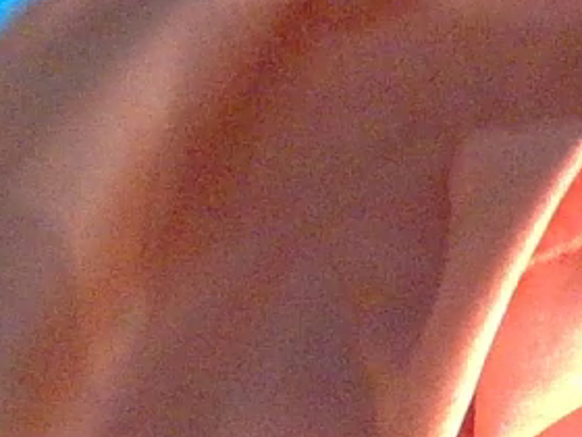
> Distance from the spot at pixel (452, 140) to the spot at pixel (204, 379)?
a: 37 mm
b: 18 mm
c: 160 mm
d: 77 mm
d
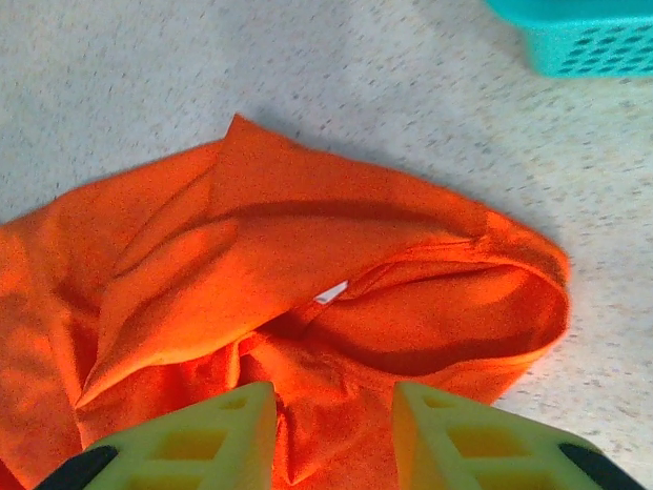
> Distance from the spot at pixel (447, 149) to the spot at pixel (484, 66)?
a: 224 mm
b: 33 mm
c: 119 mm
d: 63 mm
d
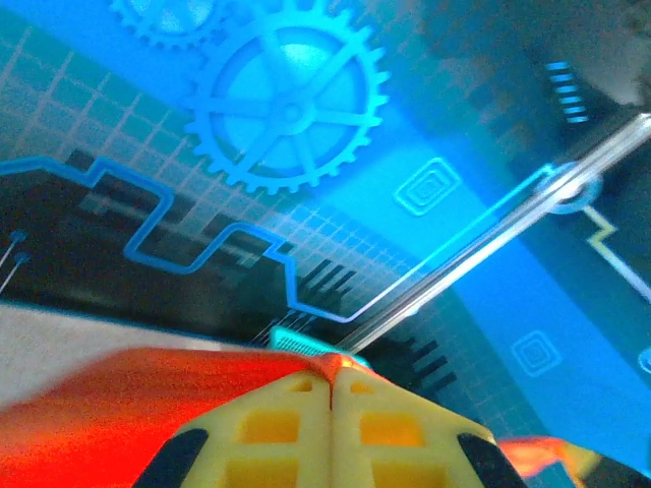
> Distance from the spot at pixel (37, 283) to the spot at pixel (215, 300)?
a: 295 mm
b: 842 mm
c: 418 mm
d: 594 mm
a
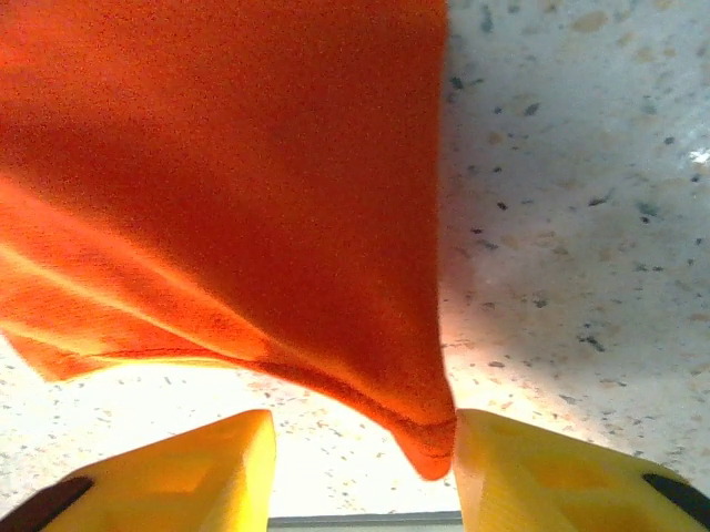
> Distance from the spot at pixel (490, 472) to the spot at pixel (650, 171)?
a: 143 mm
b: 56 mm
c: 90 mm
d: 35 mm
b
